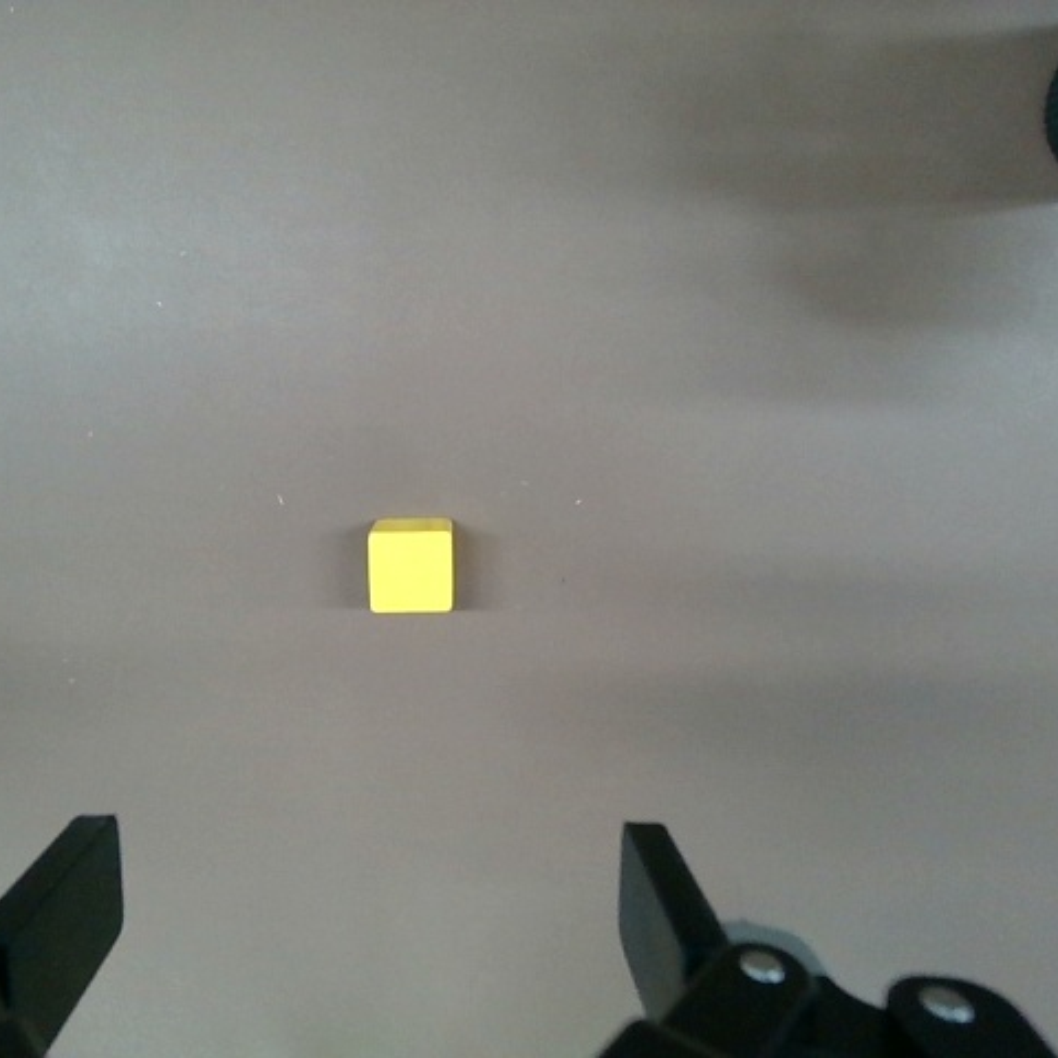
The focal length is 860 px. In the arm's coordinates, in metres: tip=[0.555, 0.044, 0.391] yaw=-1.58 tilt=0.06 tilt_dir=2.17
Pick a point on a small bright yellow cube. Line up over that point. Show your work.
Small bright yellow cube: pixel (408, 549)
Where the gripper would land: (441, 543)
Error right in the picture ≈ -0.020 m
Error up in the picture ≈ -0.003 m
Picture right, in the arm's axes = (cos(yaw), sin(yaw)) = (cos(-1.58), sin(-1.58)) = (-0.009, -1.000)
Picture up, in the arm's axes = (-sin(yaw), cos(yaw)) = (1.000, -0.009)
Move = error right · picture right + error up · picture up = -0.020 · (-0.009, -1.000) + (-0.003) · (1.000, -0.009) = (-0.003, 0.020) m
Goal = tip + move = (0.555, 0.044) + (-0.003, 0.020) = (0.552, 0.064) m
Distance to move = √((-0.003)² + 0.020²) = 0.02022 m
Already lined up (within 0.02 m)? 0.02022 ≥ 0.02, so no
